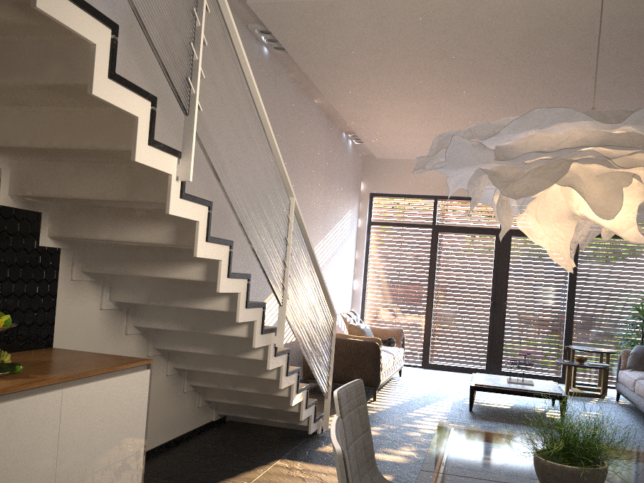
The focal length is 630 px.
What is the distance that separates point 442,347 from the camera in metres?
10.5

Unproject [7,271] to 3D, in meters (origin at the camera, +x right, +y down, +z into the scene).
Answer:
(-1.50, 0.15, 3.04)

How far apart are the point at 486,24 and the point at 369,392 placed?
4.60 meters

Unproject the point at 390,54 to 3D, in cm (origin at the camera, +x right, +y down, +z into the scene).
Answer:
(62, -167, 575)

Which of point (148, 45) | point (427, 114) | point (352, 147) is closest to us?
point (148, 45)

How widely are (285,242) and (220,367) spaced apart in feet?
3.72

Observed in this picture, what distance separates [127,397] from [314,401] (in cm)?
245

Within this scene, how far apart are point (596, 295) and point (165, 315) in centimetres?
797

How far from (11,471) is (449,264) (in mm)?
8913

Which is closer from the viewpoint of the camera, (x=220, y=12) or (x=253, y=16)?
(x=220, y=12)

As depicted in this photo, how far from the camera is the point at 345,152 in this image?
9.64 metres

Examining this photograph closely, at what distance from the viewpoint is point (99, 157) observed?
275cm

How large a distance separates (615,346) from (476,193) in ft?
29.1

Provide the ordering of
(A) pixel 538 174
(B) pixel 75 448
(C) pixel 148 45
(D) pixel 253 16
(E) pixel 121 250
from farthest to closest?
1. (D) pixel 253 16
2. (C) pixel 148 45
3. (E) pixel 121 250
4. (B) pixel 75 448
5. (A) pixel 538 174

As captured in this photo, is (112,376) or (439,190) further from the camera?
(439,190)

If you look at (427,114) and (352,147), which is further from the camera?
(352,147)

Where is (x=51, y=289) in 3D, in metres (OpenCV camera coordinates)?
(-1.43, 0.25, 3.34)

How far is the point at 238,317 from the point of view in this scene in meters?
3.56

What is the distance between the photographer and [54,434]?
8.20 feet

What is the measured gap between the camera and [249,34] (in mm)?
5796

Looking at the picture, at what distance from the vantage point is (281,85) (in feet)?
21.9

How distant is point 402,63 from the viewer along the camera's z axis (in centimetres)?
596

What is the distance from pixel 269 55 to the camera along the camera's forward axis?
6308 mm
